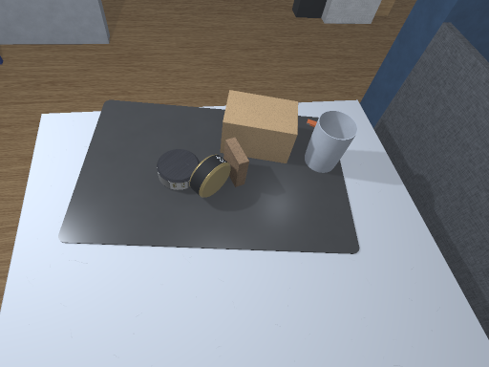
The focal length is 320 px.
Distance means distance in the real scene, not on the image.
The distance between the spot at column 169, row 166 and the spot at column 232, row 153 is 129 mm.
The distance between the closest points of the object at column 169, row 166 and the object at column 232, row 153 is 54 mm.
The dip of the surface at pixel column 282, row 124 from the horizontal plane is 0 deg.
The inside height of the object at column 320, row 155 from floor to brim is 112 mm.
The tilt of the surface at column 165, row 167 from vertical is 89 deg.
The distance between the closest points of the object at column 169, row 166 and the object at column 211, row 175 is 9 mm.
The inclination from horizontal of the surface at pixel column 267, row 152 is 90 deg.
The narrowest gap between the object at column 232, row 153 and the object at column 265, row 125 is 18 mm.
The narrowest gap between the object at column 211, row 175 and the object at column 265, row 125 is 53 mm.
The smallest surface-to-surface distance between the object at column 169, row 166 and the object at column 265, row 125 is 63 mm.
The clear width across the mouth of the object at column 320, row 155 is 78 mm.
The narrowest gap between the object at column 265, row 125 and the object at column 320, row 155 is 37 mm.
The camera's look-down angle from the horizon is 56 deg.
